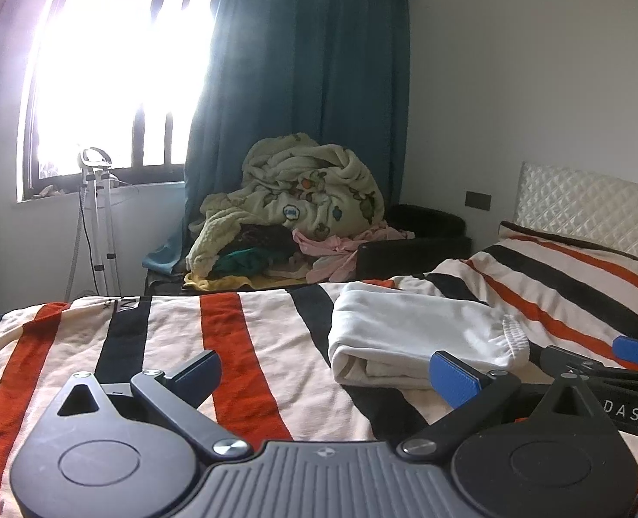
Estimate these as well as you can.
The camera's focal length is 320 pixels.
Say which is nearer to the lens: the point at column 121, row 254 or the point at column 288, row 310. point at column 288, row 310
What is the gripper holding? The gripper isn't holding anything.
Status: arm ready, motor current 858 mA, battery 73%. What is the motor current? 858 mA
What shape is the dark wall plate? The dark wall plate is rectangular.
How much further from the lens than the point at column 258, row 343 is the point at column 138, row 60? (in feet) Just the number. 2.7
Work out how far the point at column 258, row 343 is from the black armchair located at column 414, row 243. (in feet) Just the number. 3.4
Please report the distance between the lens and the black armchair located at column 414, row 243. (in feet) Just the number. 4.7
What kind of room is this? A bedroom.
